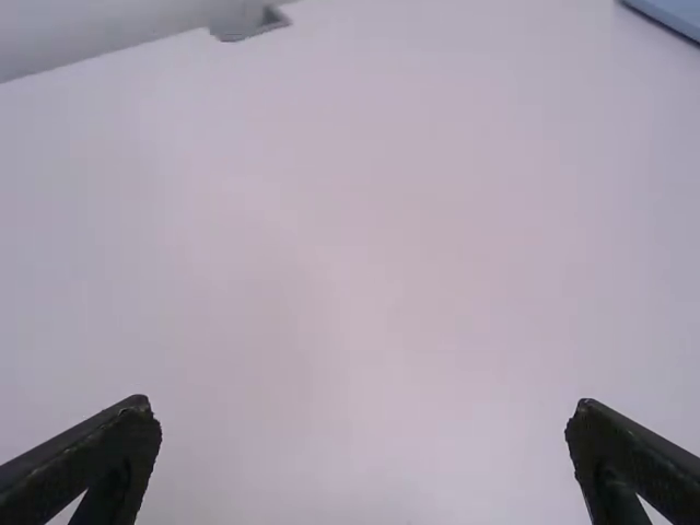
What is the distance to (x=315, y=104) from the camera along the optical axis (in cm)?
30.7

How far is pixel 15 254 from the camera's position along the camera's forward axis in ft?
0.714

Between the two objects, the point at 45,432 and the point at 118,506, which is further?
the point at 45,432

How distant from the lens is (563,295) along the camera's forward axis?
0.242 m

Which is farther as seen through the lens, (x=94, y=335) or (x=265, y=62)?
(x=265, y=62)

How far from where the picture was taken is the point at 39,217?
0.759ft

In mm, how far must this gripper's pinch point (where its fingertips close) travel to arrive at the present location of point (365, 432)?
104

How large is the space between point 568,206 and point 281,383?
21.5 centimetres

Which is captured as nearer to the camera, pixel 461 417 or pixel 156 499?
pixel 156 499

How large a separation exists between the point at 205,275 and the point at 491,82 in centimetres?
27.4

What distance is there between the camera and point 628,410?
0.210 meters

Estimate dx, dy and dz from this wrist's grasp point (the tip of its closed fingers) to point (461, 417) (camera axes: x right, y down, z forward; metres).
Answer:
(0.047, 0.036, 0.104)

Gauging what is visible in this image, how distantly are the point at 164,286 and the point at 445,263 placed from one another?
152 mm

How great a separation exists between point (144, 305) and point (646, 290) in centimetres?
28.0

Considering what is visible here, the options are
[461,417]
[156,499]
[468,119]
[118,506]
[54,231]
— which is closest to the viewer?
[118,506]

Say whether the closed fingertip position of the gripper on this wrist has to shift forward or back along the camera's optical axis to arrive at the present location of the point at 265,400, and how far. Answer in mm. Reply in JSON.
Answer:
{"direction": "forward", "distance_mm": 98}

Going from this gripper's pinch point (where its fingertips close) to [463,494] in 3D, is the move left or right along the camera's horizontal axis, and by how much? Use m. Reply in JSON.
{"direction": "right", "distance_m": 0.044}

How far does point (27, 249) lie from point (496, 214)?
265 mm

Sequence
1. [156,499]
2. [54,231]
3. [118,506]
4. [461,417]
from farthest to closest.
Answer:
[54,231] → [461,417] → [156,499] → [118,506]

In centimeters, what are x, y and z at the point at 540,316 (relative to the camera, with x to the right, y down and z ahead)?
(9.9, 2.7, 23.3)

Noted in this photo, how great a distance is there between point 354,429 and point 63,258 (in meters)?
0.172

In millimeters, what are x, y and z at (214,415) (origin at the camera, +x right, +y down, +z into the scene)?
(-64, 65, 187)

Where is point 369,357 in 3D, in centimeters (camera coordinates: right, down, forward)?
(0.5, 4.4, 21.0)

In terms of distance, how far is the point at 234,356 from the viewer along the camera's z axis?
0.202 metres

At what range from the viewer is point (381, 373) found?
0.676 feet

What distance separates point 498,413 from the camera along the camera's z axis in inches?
7.95

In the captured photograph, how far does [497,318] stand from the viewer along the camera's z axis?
0.753 feet
